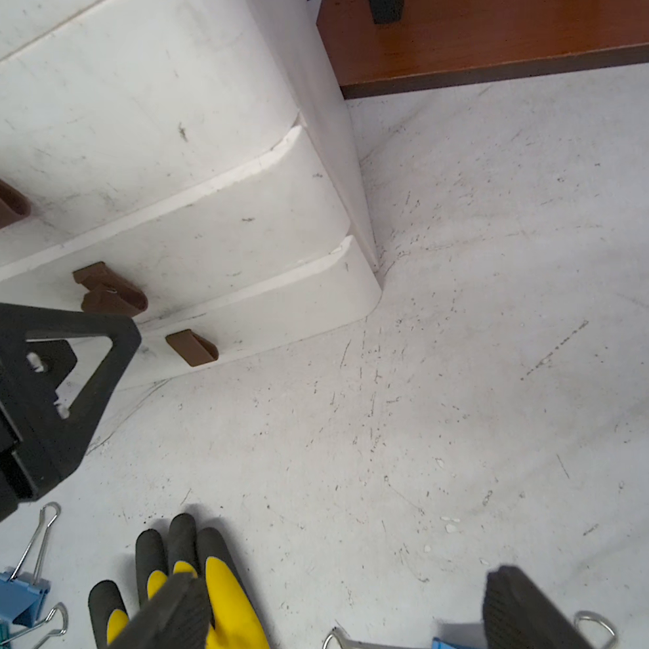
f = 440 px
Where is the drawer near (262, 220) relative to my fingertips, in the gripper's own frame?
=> Left by 1.6 inches, then up by 1.4 inches, then forward by 6.7 inches.
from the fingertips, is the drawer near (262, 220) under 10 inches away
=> Yes.
